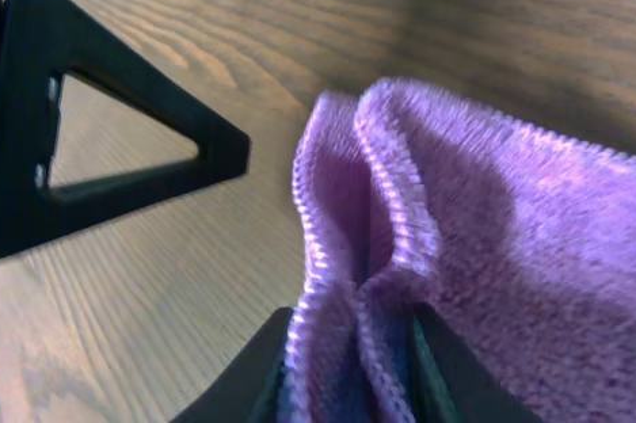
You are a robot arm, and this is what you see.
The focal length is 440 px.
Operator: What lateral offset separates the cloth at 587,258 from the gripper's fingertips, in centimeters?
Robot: 6.8 right
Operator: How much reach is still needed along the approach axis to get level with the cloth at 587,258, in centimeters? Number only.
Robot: 3.0
